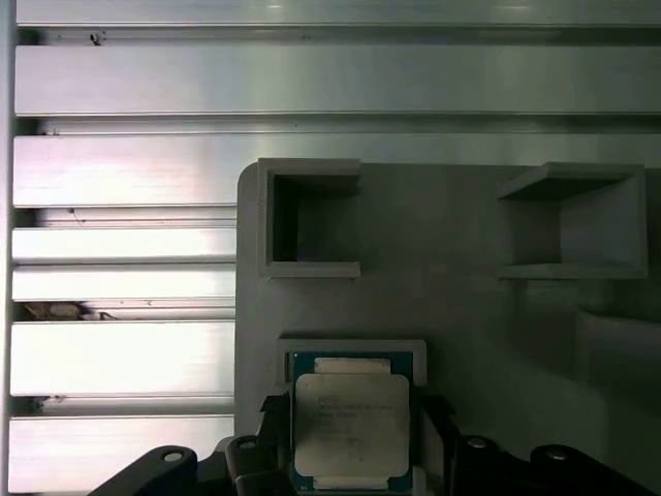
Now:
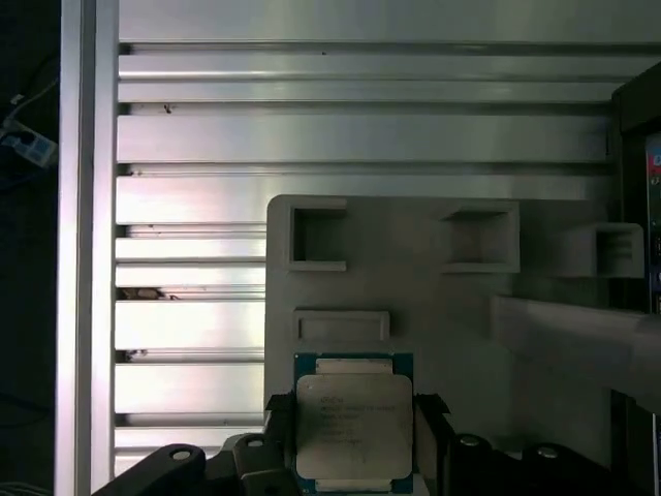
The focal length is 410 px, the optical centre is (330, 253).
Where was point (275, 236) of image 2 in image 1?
[250, 224]
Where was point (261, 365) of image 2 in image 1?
[230, 415]
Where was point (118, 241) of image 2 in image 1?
[17, 233]
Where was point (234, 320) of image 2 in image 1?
[195, 349]
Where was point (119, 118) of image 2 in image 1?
[18, 50]
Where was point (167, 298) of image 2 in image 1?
[96, 316]
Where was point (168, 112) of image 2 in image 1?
[97, 43]
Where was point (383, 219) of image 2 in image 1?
[414, 198]
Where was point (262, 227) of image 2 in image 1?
[232, 212]
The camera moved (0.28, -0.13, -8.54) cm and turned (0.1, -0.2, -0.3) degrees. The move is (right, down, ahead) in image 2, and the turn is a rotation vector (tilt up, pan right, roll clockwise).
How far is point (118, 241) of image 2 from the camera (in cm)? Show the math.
In image 1: (17, 233)
Lens distortion: small
Corrected for the turn = (17, 233) rotated by (-0.1, 0.2, 0.3) degrees = (19, 232)
Shift in x = 19 - 118 = -99 px
Pixels from centre = 19 - 330 = -311 px
Depth = (focal length · move right - pixels from centre · move ahead) / shift = (410 · 0.28 - (-311) · (-8.54)) / (-99) = (114.8 - 2655.94) / (-99) = -2541.14 / (-99) = 25.7 cm
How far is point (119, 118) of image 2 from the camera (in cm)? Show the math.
In image 1: (18, 50)
Lens distortion: small
Corrected for the turn = (18, 50) rotated by (-0.1, 0.2, 0.3) degrees = (22, 50)
Shift in x = 22 - 119 = -97 px
Pixels from centre = 22 - 330 = -308 px
Depth = (focal length · move right - pixels from centre · move ahead) / shift = (410 · 0.28 - (-308) · (-8.54)) / (-97) = (114.8 - 2630.32) / (-97) = -2515.52 / (-97) = 25.9 cm
